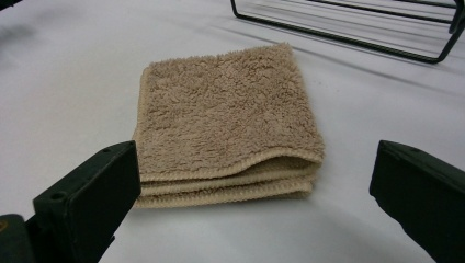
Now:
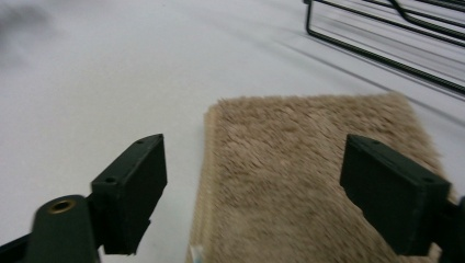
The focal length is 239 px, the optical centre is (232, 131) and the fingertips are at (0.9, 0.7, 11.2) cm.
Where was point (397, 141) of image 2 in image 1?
[274, 71]
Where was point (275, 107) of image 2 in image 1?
[192, 62]
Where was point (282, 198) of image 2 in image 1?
[187, 118]
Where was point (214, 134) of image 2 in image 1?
[145, 84]
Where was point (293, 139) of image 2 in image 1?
[201, 80]
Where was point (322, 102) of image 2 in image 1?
[229, 56]
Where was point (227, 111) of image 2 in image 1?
[156, 69]
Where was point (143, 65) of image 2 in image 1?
[107, 55]
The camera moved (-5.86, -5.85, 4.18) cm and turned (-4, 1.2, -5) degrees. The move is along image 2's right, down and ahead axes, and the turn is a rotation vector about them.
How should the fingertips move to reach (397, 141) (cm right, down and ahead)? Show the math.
Same point in image 1: (274, 71)
Lens distortion: small
Without the rotation = (274, 71) rotated by (4, -1.2, 5) degrees = (276, 57)
Parallax in x = 276 - 397 = -121 px
Pixels from centre = 276 - 232 = 44 px
Depth = (focal length * move right - pixels from centre * move ahead) / parallax = (239 * (-5.86) - 44 * 4.18) / (-121) = (-1400.54 - 183.92) / (-121) = -1584.46 / (-121) = 13.1 cm
Right of the camera ≈ 9.2 cm
Down from the camera ≈ 0.6 cm
From the fingertips = (right, down, depth) - fingertips = (9.2, 0.6, 13.1) - (0.9, 0.7, 11.2) = (8.3, -0.1, 1.9) cm
Would the fingertips close on that exact spot? no
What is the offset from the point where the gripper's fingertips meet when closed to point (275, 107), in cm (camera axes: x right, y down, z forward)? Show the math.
Same point in image 1: (192, 62)
Lens distortion: small
Without the rotation = (192, 62) rotated by (4, -1.2, 5) degrees = (193, 40)
Parallax in x = 193 - 275 = -82 px
Pixels from centre = 193 - 232 = -39 px
Depth = (focal length * move right - pixels from centre * move ahead) / parallax = (239 * (-5.86) - (-39) * 4.18) / (-82) = (-1400.54 - (-163.02)) / (-82) = -1237.52 / (-82) = 15.1 cm
Right of the camera = (x - centre x) * depth / focal length = (275 - 232) * 15.1 / 239 = 2.7 cm
Down from the camera = (y - centre y) * depth / focal length = (107 - 131) * 15.1 / 239 = -1.5 cm
From the fingertips = (right, down, depth) - fingertips = (2.7, -1.5, 15.1) - (0.9, 0.7, 11.2) = (1.8, -2.2, 3.9) cm
Would the fingertips close on that exact spot? no
